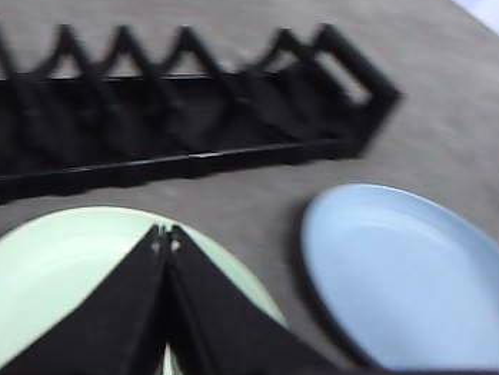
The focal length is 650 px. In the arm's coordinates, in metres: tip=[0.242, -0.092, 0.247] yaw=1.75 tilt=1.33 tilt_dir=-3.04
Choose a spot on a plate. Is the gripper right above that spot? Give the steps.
Plate: pixel (416, 286)
Where the gripper would land: below the picture
Offset right in the picture: about 0.274 m
Offset up in the picture: about 0.245 m
Picture right, in the arm's axes = (cos(yaw), sin(yaw)) = (cos(1.75), sin(1.75)) = (-0.178, 0.984)
Picture up, in the arm's axes = (-sin(yaw), cos(yaw)) = (-0.984, -0.178)
Move = offset right * picture right + offset up * picture up = 0.274 * (-0.178, 0.984) + 0.245 * (-0.984, -0.178) = (-0.290, 0.226) m
Goal = tip + move = (0.242, -0.092) + (-0.290, 0.226) = (-0.048, 0.134) m
Length of the move = sqrt((-0.290)^2 + 0.226^2) = 0.368 m
Lined up (within 0.02 m)? 0.368 >= 0.02, so no
